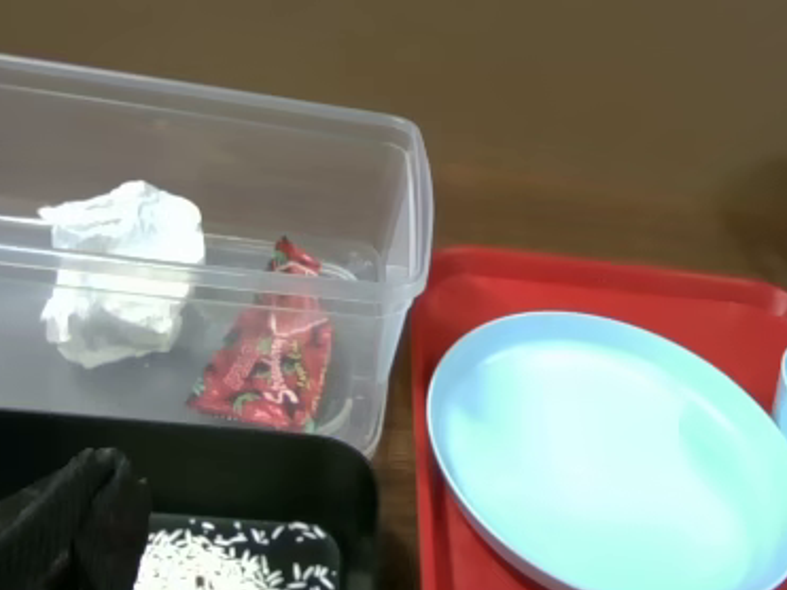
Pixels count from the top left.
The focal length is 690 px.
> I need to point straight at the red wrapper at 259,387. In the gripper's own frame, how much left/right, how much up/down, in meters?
Left: 0.101 m and down: 0.129 m.
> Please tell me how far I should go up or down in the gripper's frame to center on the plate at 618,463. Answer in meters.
Down: 0.177 m.
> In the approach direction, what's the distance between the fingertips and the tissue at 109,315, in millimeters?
201 mm.
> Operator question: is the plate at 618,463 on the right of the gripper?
Yes.
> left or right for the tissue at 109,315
Left.
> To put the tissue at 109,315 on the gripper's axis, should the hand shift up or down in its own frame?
Down.
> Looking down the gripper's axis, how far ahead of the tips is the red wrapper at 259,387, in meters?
0.186 m.
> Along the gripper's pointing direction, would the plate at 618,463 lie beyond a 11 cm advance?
Yes.
